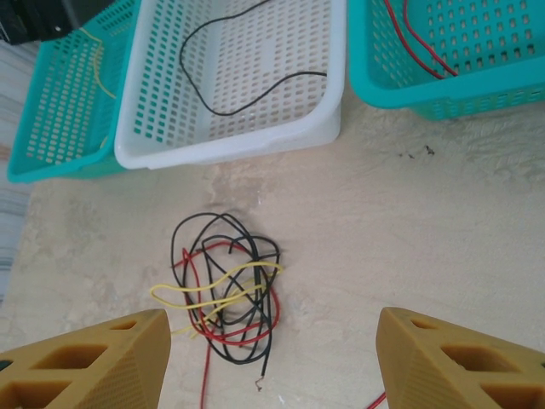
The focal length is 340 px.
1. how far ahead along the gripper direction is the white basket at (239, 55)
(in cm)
Looks like 42.4 centimeters.
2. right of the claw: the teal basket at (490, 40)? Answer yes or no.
yes
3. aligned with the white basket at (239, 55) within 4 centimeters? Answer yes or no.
no
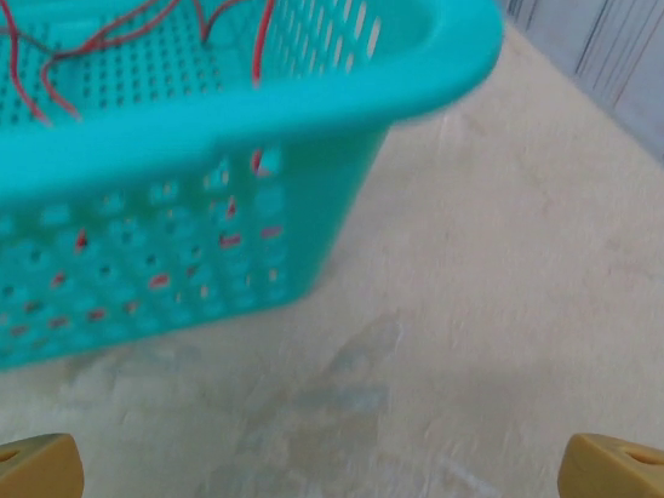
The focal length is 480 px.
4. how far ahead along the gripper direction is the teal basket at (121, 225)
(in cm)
Looks like 2.7 centimeters.
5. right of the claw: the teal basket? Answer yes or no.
no
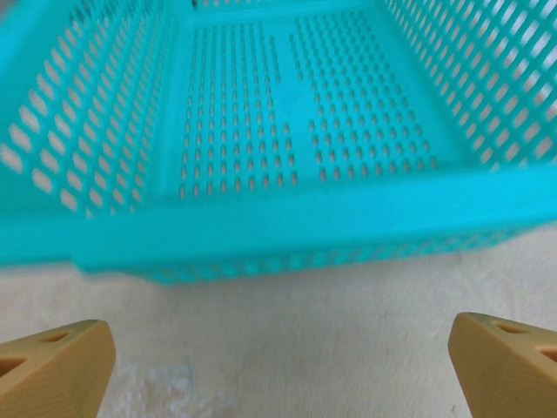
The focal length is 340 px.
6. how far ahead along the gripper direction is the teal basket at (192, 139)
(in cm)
Looks like 16.6 centimeters.
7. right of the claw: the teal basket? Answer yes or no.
no
